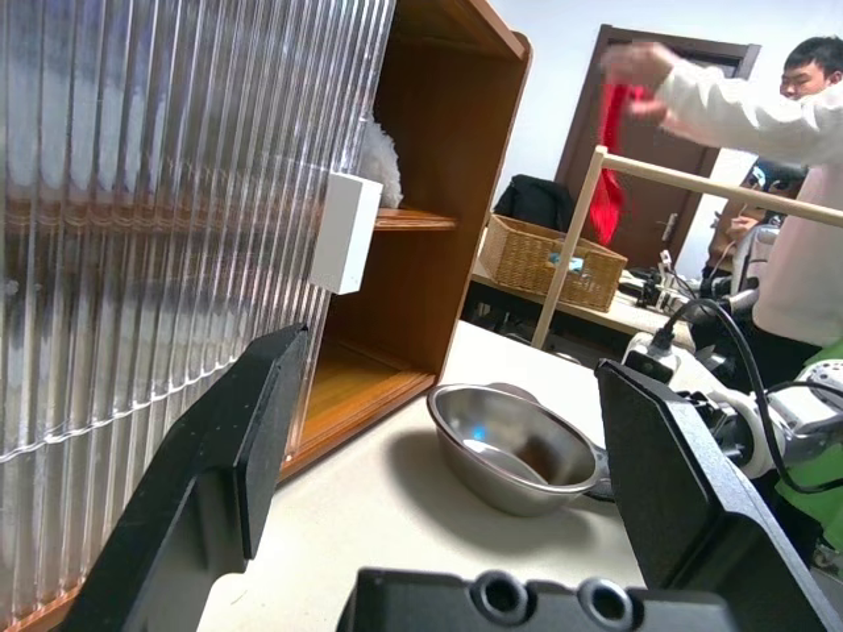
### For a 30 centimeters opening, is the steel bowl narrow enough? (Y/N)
Y

